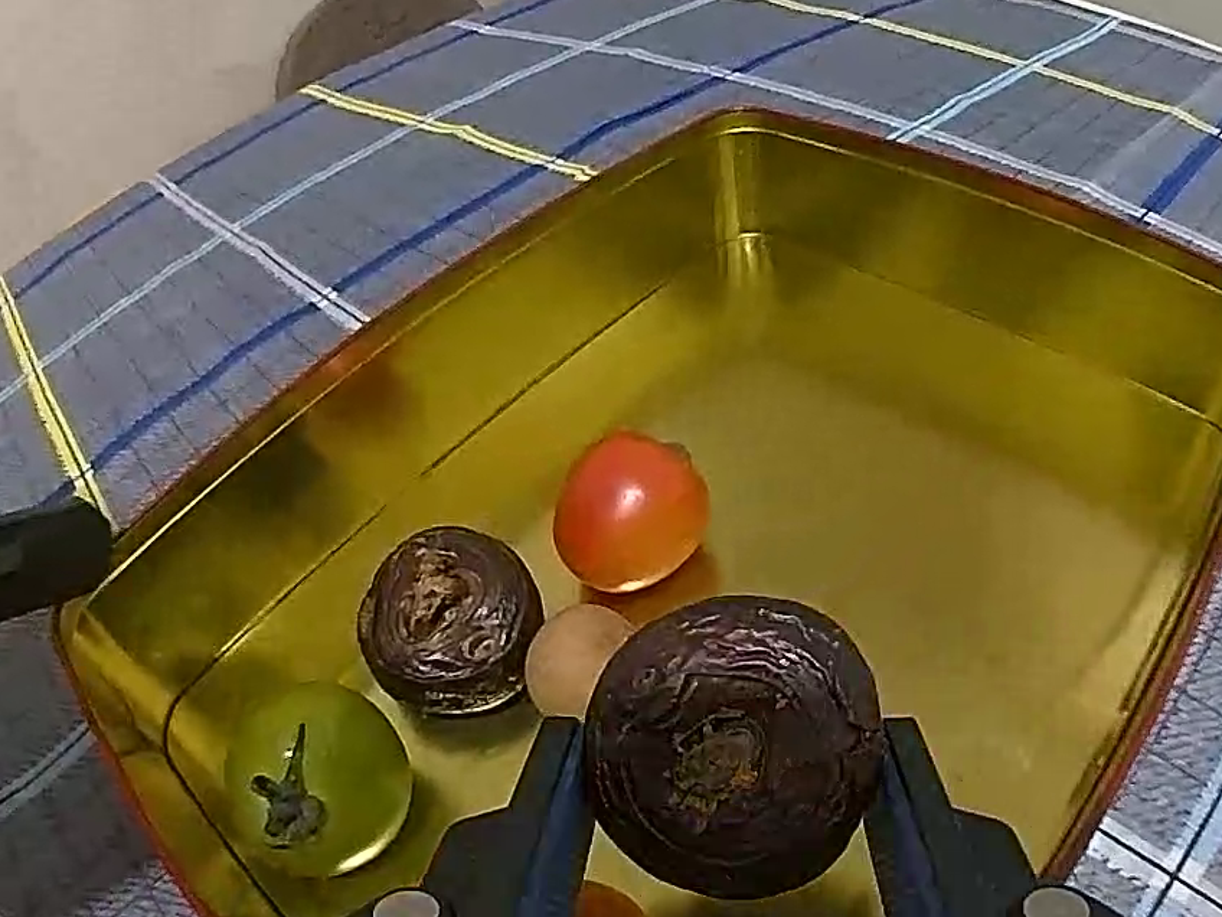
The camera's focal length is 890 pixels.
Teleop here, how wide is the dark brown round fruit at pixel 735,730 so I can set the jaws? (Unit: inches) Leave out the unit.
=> 1.4
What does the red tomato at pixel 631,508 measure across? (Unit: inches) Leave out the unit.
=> 1.3
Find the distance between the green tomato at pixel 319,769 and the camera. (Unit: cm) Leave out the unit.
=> 13.5
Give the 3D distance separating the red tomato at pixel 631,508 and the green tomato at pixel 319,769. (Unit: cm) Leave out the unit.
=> 8.0
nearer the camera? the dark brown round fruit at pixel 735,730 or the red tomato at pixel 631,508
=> dark brown round fruit
